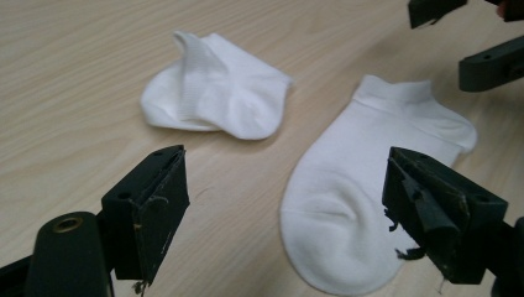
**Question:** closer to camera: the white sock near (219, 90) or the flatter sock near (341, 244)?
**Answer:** Should be the flatter sock.

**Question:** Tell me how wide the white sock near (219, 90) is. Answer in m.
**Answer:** Approximately 0.089 m.

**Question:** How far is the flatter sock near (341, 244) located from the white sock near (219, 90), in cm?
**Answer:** The distance is about 12.2 cm.

